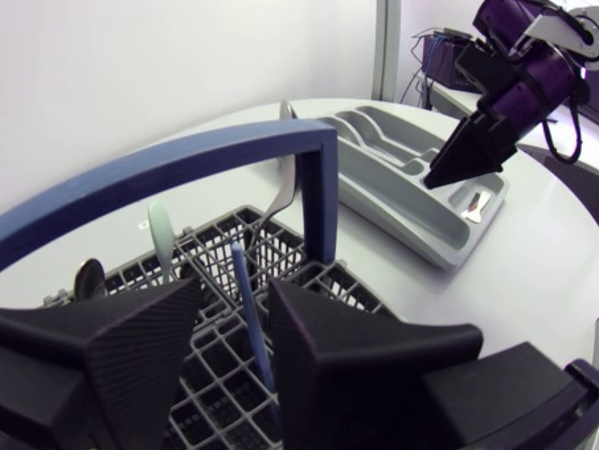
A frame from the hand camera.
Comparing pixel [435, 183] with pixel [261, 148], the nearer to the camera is pixel [261, 148].
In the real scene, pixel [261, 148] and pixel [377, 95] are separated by 88.0 cm, point to point.
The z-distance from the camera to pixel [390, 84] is 82.2 cm.
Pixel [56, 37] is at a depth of 32.8 cm.
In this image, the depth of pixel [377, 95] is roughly 85.3 cm.
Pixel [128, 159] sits 7.7 cm from the camera.
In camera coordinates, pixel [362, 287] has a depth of 16.5 cm.
